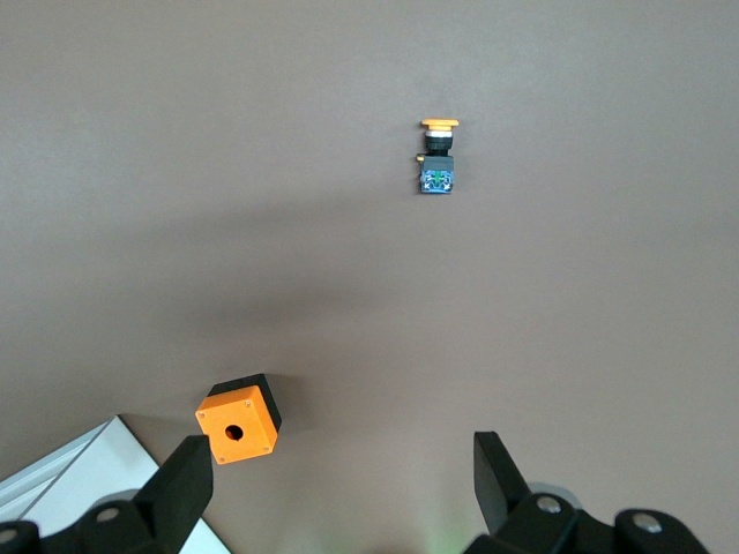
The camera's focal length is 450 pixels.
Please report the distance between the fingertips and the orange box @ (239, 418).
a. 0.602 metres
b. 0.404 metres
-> b
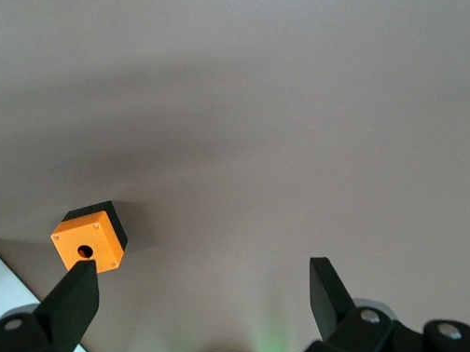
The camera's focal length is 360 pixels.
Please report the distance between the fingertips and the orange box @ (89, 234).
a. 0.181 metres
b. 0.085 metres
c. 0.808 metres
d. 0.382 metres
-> d
